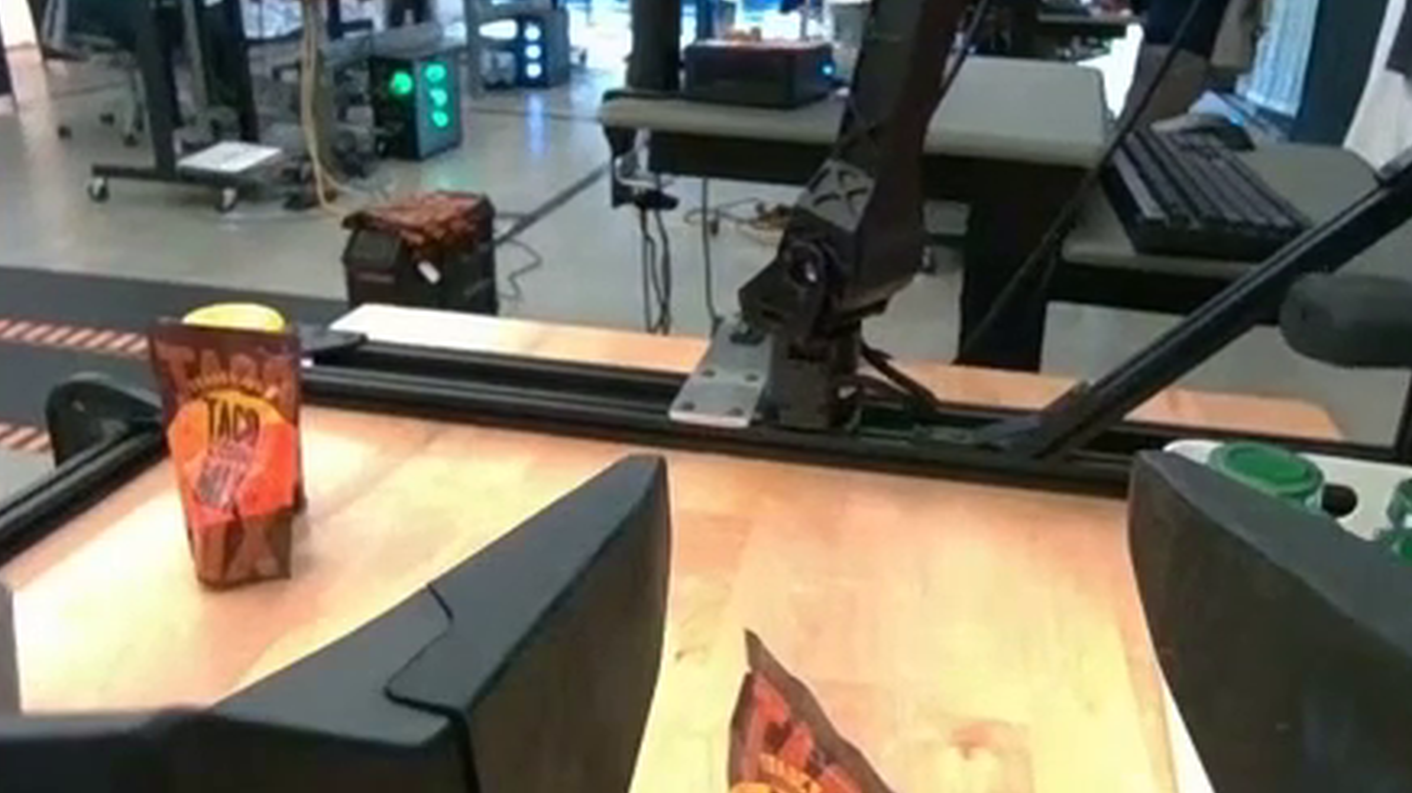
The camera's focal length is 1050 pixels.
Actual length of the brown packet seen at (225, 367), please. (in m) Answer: 0.122m
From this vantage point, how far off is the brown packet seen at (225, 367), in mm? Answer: 487mm
